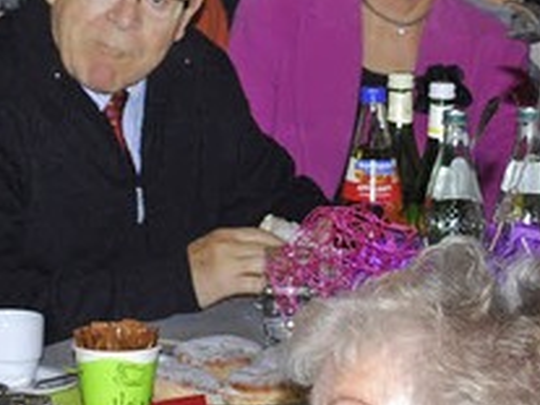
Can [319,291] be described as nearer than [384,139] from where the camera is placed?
Yes

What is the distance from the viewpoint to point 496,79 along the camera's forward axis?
15.7 feet

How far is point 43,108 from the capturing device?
383 centimetres

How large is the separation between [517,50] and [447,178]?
103 cm

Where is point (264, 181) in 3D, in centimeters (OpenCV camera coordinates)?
(-1, -3, 422)

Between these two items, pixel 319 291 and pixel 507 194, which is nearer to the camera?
pixel 319 291

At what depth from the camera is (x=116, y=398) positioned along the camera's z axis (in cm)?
296

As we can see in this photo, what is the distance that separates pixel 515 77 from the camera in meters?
4.82

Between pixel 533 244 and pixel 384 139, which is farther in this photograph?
pixel 384 139

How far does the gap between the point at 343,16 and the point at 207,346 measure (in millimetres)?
1464

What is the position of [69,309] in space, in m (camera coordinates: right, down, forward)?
(-0.29, 0.15, 3.69)

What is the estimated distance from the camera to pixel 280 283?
3473 millimetres

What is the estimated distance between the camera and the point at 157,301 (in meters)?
3.70

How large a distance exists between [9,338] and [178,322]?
1.79 ft

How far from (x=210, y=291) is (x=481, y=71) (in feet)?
4.08

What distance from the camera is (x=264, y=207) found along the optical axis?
4207 mm

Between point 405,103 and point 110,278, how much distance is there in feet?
2.09

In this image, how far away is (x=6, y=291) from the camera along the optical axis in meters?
3.68

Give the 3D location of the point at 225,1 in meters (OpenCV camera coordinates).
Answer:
(-0.10, -0.45, 5.79)

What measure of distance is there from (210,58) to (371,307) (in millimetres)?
2079

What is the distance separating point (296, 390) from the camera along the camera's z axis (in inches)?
126
